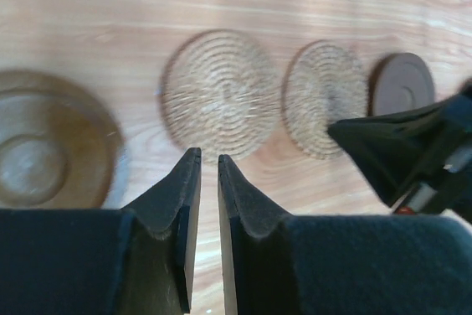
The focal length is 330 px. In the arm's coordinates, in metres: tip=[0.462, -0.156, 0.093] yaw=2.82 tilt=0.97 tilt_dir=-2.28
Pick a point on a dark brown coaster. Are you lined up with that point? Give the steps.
Dark brown coaster: at (24, 139)
Going straight down, the gripper lands at: (151, 142)
Gap right in the picture: about -0.075 m
Gap up in the picture: about 0.004 m
Picture right, in the arm's axes = (cos(yaw), sin(yaw)) = (cos(2.82), sin(2.82)) = (-0.949, 0.316)
Picture up, in the arm's axes = (-sin(yaw), cos(yaw)) = (-0.316, -0.949)
Move = gap right * picture right + gap up * picture up = -0.075 * (-0.949, 0.316) + 0.004 * (-0.316, -0.949) = (0.070, -0.027) m
New position = tip + move = (0.462, -0.156) + (0.070, -0.027) = (0.532, -0.183) m
Distance to move = sqrt(0.070^2 + (-0.027)^2) = 0.075 m
Lined up (within 0.02 m)? 0.075 >= 0.02, so no
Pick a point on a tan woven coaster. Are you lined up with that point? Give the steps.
Tan woven coaster: at (223, 93)
Going straight down, the gripper lands at: (151, 142)
Gap right in the picture: about 0.054 m
Gap up in the picture: about 0.036 m
Picture right, in the arm's axes = (cos(yaw), sin(yaw)) = (cos(2.82), sin(2.82)) = (-0.949, 0.316)
Picture up, in the arm's axes = (-sin(yaw), cos(yaw)) = (-0.316, -0.949)
Move = gap right * picture right + gap up * picture up = 0.054 * (-0.949, 0.316) + 0.036 * (-0.316, -0.949) = (-0.063, -0.017) m
New position = tip + move = (0.462, -0.156) + (-0.063, -0.017) = (0.399, -0.173) m
Distance to move = sqrt((-0.063)^2 + (-0.017)^2) = 0.065 m
Lined up (within 0.02 m)? 0.065 >= 0.02, so no
